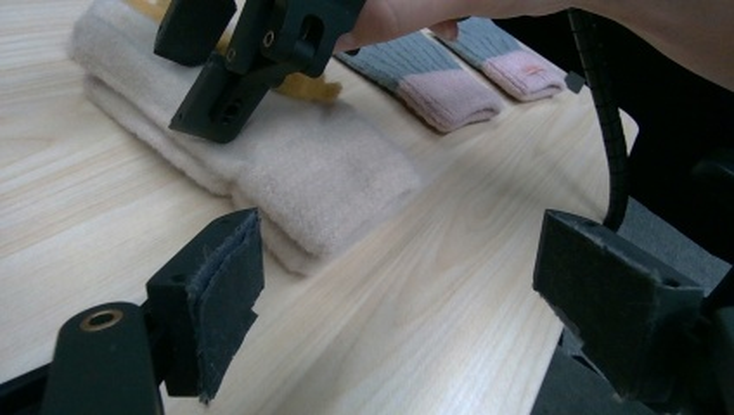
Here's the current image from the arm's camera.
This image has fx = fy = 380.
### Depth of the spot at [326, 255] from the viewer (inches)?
6.3 inches

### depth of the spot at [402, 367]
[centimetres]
15.7 centimetres

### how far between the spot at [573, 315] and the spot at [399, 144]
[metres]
0.178 metres

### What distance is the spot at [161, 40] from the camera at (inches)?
6.9 inches

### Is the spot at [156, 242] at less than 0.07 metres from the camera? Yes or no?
No

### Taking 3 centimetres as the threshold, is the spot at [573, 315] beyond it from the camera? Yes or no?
Yes

